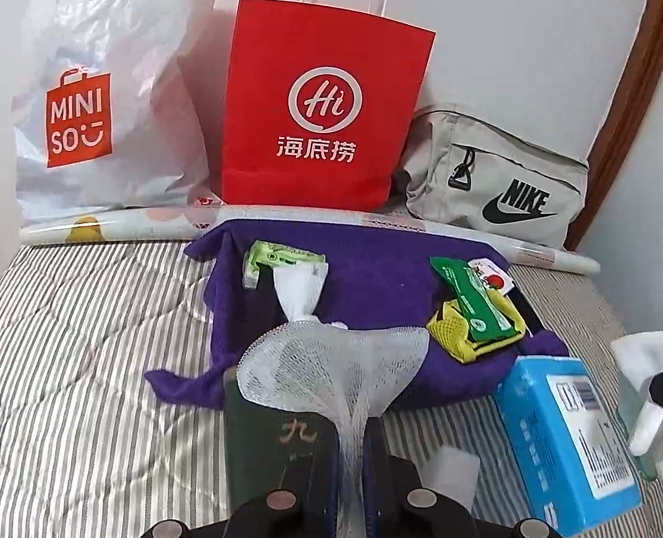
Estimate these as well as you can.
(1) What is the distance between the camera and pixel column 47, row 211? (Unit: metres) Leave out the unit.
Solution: 0.338
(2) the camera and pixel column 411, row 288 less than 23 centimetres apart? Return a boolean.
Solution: false
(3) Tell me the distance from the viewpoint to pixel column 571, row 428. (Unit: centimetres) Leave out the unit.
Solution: 21.7
